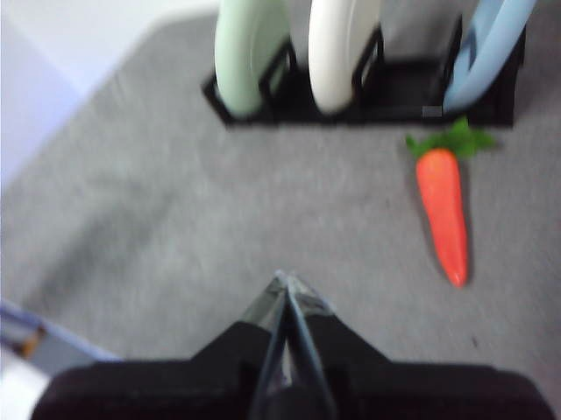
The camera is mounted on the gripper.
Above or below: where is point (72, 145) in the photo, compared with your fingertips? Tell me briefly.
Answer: Point (72, 145) appears above the fingertips in the photo.
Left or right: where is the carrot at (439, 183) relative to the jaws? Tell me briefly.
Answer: Looks like right.
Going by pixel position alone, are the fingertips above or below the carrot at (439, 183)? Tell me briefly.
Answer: In the photo, the fingertips are below the carrot at (439, 183).
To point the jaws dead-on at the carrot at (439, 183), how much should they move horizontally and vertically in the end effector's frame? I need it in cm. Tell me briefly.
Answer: It's 14.6 cm to the right and 4.2 cm down.
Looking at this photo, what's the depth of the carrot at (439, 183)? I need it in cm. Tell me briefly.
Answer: 37.8 cm.
